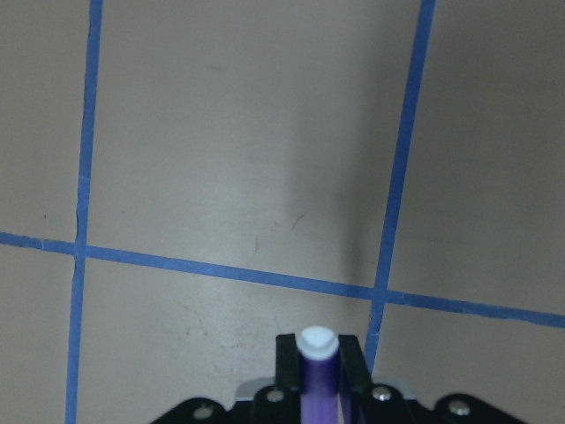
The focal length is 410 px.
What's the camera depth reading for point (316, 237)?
31.8 centimeters
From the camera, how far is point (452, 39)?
29.1 centimeters
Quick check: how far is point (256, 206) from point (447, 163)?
14.6 centimeters
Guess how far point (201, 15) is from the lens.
30.1 centimeters
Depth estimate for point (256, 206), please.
31.8 centimeters
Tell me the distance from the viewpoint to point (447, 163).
30.3 centimeters
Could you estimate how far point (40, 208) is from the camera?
33.1 centimeters
